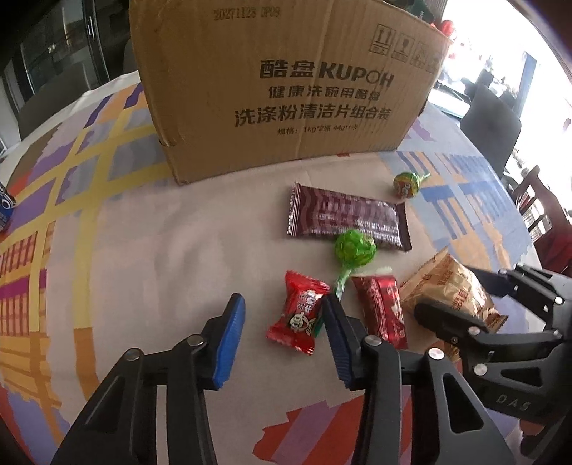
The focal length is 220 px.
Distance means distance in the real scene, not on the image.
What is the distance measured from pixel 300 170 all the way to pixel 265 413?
0.179m

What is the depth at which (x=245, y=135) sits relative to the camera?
137mm

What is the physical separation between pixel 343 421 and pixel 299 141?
199mm

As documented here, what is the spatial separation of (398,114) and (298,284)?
0.172 m

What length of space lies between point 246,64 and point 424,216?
0.186 meters

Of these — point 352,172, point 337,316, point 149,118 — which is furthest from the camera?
point 149,118

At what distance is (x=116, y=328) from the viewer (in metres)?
0.107

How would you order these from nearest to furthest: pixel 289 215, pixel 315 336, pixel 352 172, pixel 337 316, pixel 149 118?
pixel 337 316 < pixel 315 336 < pixel 289 215 < pixel 352 172 < pixel 149 118

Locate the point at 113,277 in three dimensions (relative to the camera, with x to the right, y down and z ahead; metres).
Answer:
(-0.122, 0.024, 0.122)

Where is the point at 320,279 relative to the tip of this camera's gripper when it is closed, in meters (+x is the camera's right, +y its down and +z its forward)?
(0.024, -0.012, 0.006)

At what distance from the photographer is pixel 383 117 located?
15.5cm

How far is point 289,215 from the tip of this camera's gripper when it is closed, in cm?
5.8

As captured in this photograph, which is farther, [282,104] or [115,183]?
[115,183]

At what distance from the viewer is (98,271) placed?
0.399ft

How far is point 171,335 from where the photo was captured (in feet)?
0.367

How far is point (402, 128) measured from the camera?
6.86 inches

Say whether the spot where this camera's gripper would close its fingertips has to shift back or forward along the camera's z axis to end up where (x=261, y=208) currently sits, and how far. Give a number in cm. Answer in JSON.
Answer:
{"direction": "forward", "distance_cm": 2.6}

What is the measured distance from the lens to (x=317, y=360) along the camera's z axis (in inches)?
4.51

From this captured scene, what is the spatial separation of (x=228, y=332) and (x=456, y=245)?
206 millimetres

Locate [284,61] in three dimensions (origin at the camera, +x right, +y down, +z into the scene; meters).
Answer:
(0.000, -0.102, 0.093)

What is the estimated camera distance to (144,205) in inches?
5.91

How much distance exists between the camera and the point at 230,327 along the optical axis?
3.46 inches

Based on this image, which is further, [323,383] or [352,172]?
[352,172]

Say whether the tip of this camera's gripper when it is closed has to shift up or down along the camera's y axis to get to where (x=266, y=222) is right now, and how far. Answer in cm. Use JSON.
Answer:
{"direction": "up", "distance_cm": 4.9}

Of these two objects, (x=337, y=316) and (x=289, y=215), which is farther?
(x=289, y=215)

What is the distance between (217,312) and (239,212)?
2.79 inches

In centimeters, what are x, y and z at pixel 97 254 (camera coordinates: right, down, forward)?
(-14.7, 0.9, 12.7)
